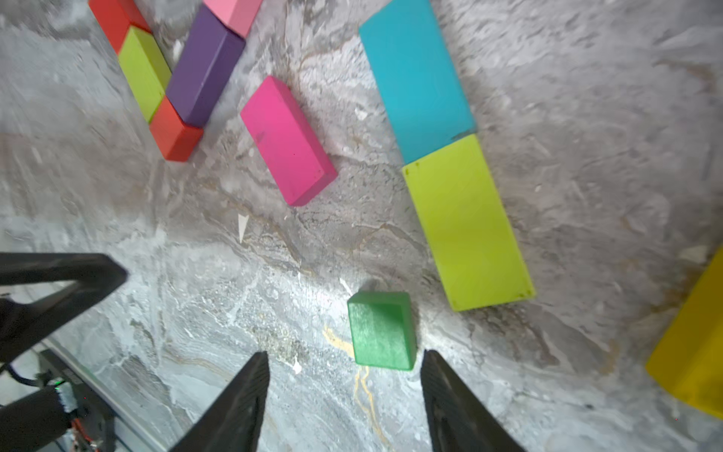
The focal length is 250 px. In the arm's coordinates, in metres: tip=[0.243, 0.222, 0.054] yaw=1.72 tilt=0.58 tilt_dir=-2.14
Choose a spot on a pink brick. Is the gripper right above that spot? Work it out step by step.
Pink brick: pixel (297, 161)
Going straight down, the gripper lands at: (376, 331)
Offset right in the image ≈ -0.044 m
Offset up in the image ≈ 0.077 m
Image right, in the arm's axes = (cos(yaw), sin(yaw)) = (cos(1.72), sin(1.72)) = (-0.149, 0.989)
Image up, in the arm's axes = (-sin(yaw), cos(yaw)) = (-0.989, -0.149)
Move = offset right · image right + offset up · image up = -0.044 · (-0.149, 0.989) + 0.077 · (-0.989, -0.149) = (-0.070, -0.055) m
Goal = tip + move = (0.243, 0.222) + (-0.070, -0.055) = (0.173, 0.167) m
Length of the move = √((-0.070)² + (-0.055)²) = 0.089 m
Lined up (within 0.02 m)? 0.089 ≥ 0.02, so no
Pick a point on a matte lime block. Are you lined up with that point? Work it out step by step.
Matte lime block: pixel (460, 211)
Going straight down, the gripper lands at: (376, 331)
Offset right in the image ≈ 0.035 m
Offset up in the image ≈ 0.055 m
Image right, in the arm's axes = (cos(yaw), sin(yaw)) = (cos(1.72), sin(1.72)) = (-0.149, 0.989)
Image up, in the arm's axes = (-sin(yaw), cos(yaw)) = (-0.989, -0.149)
Move = offset right · image right + offset up · image up = 0.035 · (-0.149, 0.989) + 0.055 · (-0.989, -0.149) = (-0.060, 0.026) m
Goal = tip + move = (0.243, 0.222) + (-0.060, 0.026) = (0.183, 0.248) m
Length of the move = √((-0.060)² + 0.026²) = 0.065 m
Lined up (within 0.02 m)? 0.065 ≥ 0.02, so no
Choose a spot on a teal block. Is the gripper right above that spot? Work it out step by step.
Teal block: pixel (412, 68)
Going straight down, the gripper lands at: (376, 331)
Offset right in the image ≈ 0.014 m
Offset up in the image ≈ 0.108 m
Image right, in the arm's axes = (cos(yaw), sin(yaw)) = (cos(1.72), sin(1.72)) = (-0.149, 0.989)
Image up, in the arm's axes = (-sin(yaw), cos(yaw)) = (-0.989, -0.149)
Move = offset right · image right + offset up · image up = 0.014 · (-0.149, 0.989) + 0.108 · (-0.989, -0.149) = (-0.109, -0.002) m
Goal = tip + move = (0.243, 0.222) + (-0.109, -0.002) = (0.134, 0.220) m
Length of the move = √((-0.109)² + (-0.002)²) = 0.109 m
Lined up (within 0.02 m)? 0.109 ≥ 0.02, so no
